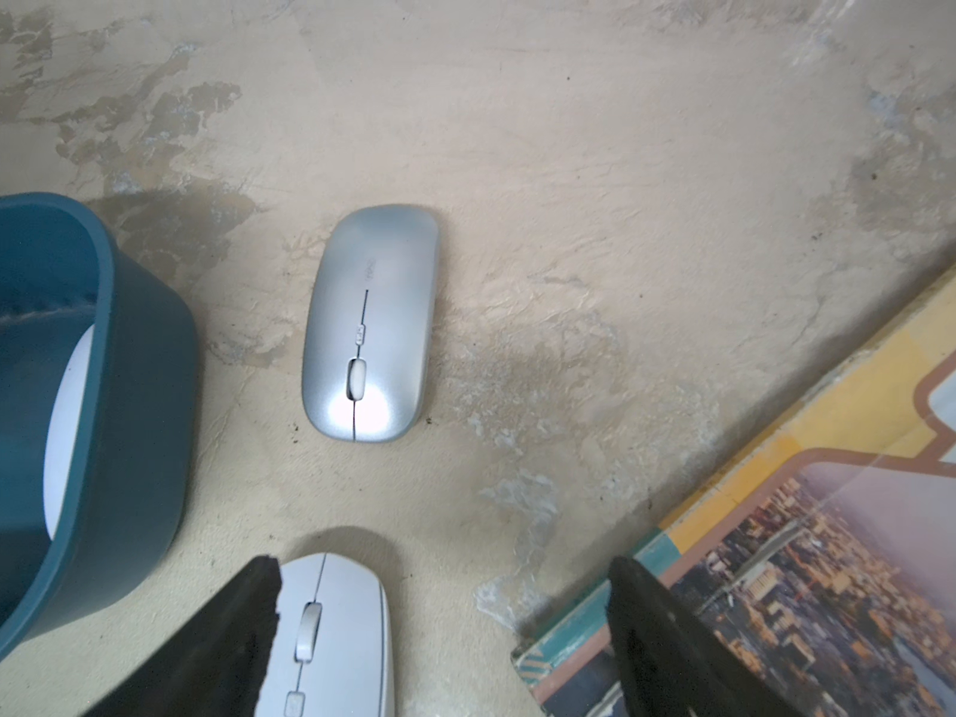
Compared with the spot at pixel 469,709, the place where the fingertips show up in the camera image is higher.
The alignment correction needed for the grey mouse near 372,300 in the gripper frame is 3 centimetres left and 3 centimetres up.
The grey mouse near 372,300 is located 12 centimetres from the end effector's fingertips.
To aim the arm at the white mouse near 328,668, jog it 4 centimetres left and 7 centimetres down.
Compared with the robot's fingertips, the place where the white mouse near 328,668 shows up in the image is lower.
